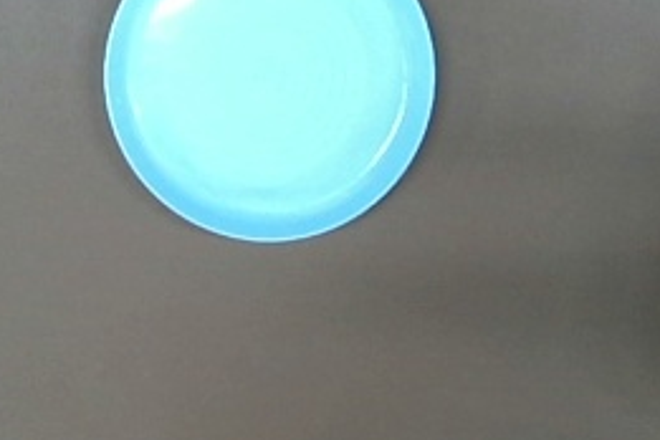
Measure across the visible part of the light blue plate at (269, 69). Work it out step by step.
Physical span ≈ 18.6 cm
Opposite edges: (104, 75), (433, 75)
Apparent span = 433 - 104 = 329 px
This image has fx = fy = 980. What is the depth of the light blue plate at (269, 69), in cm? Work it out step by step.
Depth = focal length · physical span / apparent span = 980 · 18.6 / 329 = 55.4 cm
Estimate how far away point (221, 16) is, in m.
0.559
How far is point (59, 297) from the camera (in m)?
0.594
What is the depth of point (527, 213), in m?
0.584
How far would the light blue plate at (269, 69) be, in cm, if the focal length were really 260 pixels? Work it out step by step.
Depth = focal length · physical span / apparent span = 260 · 18.6 / 329 = 14.7 cm
